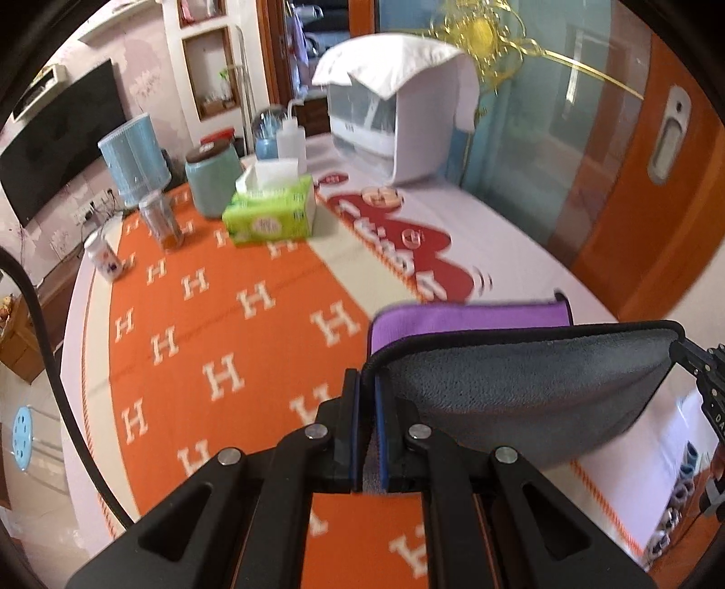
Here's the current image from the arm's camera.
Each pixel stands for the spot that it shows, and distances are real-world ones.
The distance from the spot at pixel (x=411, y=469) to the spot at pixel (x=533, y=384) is 0.106 metres.
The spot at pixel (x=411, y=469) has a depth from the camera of 0.067 metres.
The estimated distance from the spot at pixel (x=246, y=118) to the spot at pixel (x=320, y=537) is 1.932 metres.
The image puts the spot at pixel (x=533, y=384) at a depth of 0.132 metres.
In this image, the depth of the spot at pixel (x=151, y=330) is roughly 0.320 metres.
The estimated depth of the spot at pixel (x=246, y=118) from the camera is 1.341 metres.
